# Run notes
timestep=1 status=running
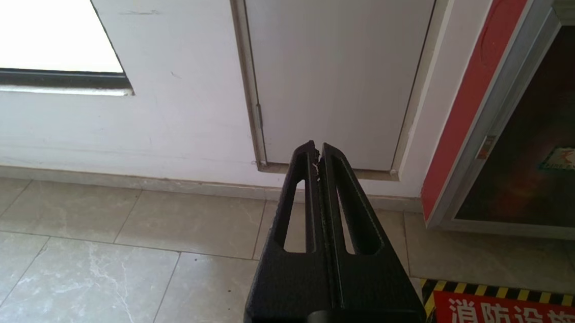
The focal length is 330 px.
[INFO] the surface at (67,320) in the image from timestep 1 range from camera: 1.17 m
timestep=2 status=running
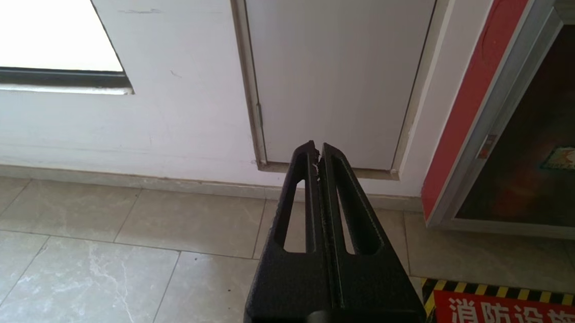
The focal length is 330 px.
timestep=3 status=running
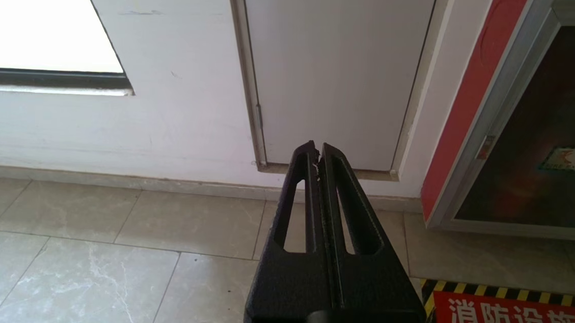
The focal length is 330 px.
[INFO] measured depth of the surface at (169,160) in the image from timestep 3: 1.40 m
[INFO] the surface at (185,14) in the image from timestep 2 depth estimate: 0.93 m
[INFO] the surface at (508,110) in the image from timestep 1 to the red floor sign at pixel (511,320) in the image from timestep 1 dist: 0.75 m
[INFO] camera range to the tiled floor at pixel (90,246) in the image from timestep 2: 1.36 m
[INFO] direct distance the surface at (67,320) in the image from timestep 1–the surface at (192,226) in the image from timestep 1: 0.54 m
